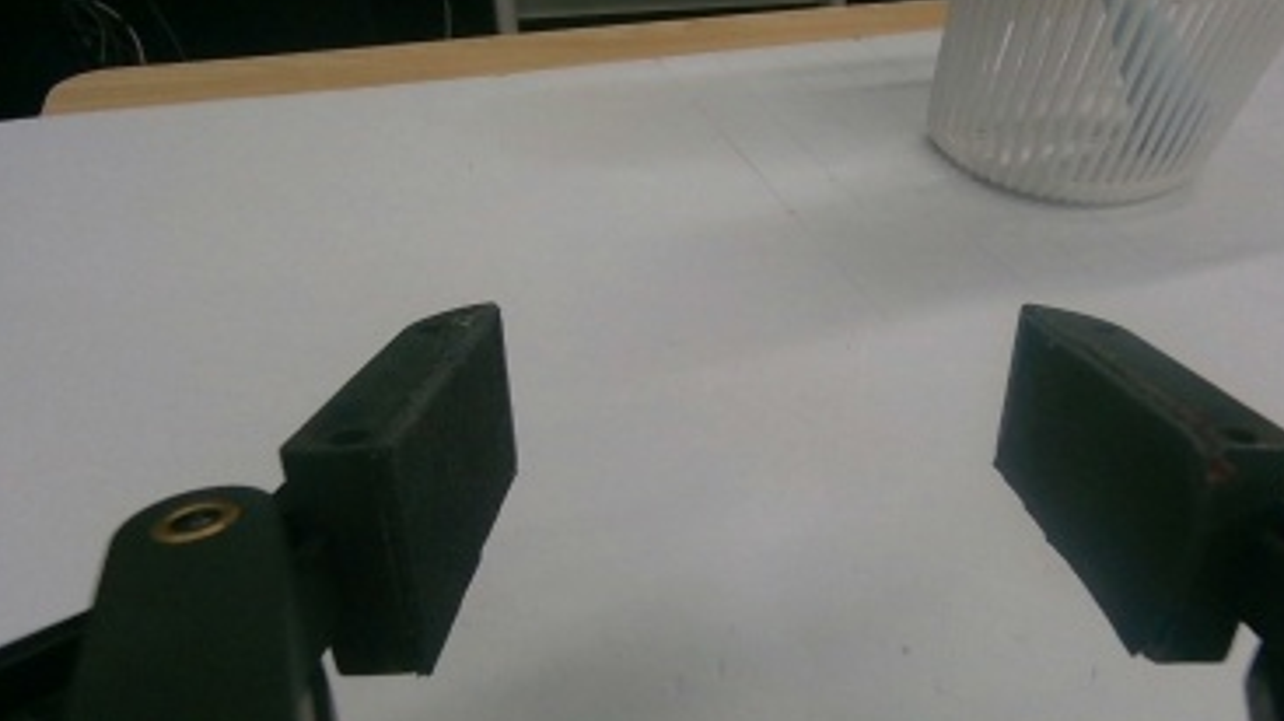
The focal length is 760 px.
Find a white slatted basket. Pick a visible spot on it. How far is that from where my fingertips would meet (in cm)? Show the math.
Where the fingertips would meet: pixel (755, 373), depth: about 10.8 cm
White slatted basket: pixel (1093, 82), depth: about 27.4 cm
Forward = object depth - fingertip depth = 27.4 - 10.8 = 16.6 cm
Right of the fingertips: about 13.0 cm
Down from the fingertips: about -11.3 cm
Total distance = sqrt(forward^2 + right^2 + down^2) = sqrt(16.6^2 + 13.0^2 + (-11.3)^2) = 23.9 cm
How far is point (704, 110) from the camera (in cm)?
35.0
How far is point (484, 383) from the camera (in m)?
0.098
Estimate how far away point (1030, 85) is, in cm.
28.3
